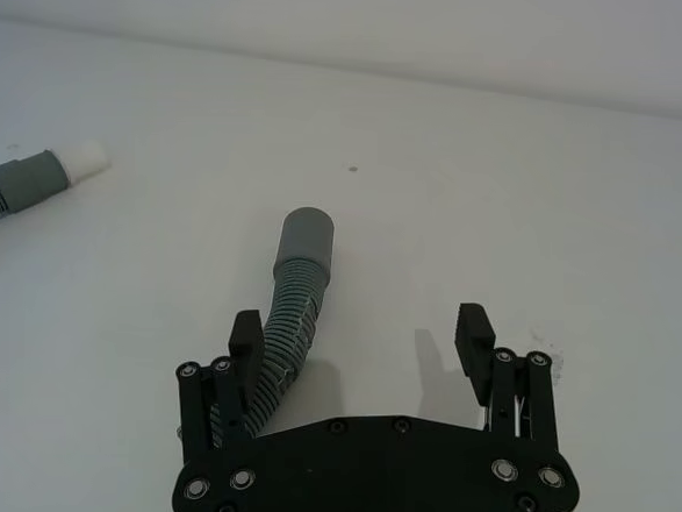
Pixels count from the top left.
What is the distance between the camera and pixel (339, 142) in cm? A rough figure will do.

32

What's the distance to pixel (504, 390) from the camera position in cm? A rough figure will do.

14

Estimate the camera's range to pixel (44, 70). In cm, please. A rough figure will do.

39

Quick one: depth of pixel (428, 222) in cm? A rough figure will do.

26

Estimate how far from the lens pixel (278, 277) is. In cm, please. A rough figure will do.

20

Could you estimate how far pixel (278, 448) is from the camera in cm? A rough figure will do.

11

